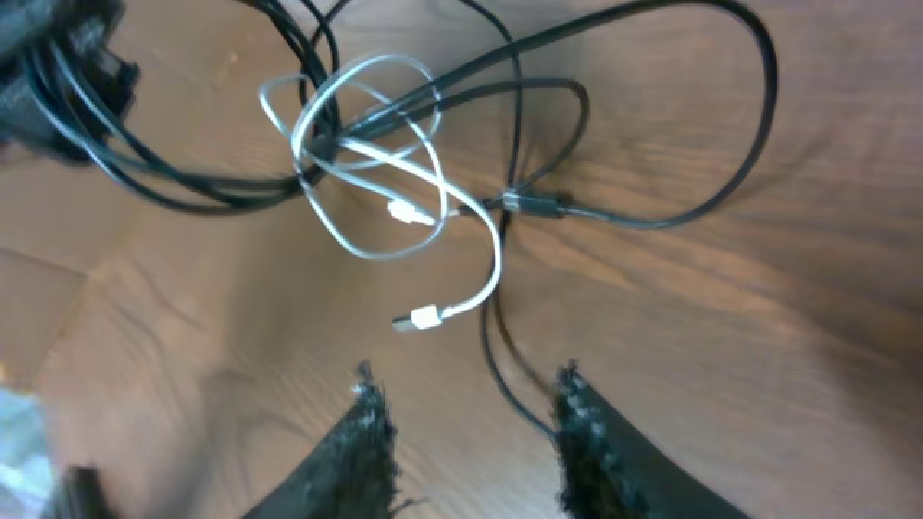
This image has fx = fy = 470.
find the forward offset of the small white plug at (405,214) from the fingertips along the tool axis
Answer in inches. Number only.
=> 11.5
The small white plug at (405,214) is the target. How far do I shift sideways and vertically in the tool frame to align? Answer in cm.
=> left 4.4, then down 5.6
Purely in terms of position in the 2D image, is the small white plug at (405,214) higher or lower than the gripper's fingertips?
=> higher
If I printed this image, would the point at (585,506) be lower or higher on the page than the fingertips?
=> lower
